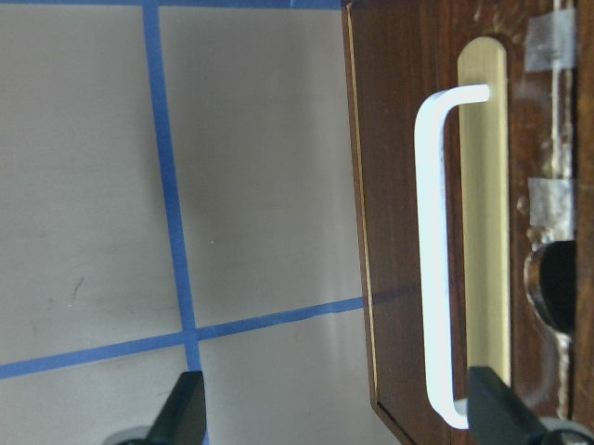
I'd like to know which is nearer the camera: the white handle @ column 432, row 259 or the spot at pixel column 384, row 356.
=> white handle @ column 432, row 259
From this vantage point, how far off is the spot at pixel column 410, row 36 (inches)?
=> 9.9
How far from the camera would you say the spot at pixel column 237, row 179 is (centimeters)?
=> 32.3
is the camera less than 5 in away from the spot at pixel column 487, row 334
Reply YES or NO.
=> NO
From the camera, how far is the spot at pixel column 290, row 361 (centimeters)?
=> 35.9
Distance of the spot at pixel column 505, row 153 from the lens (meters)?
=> 0.188
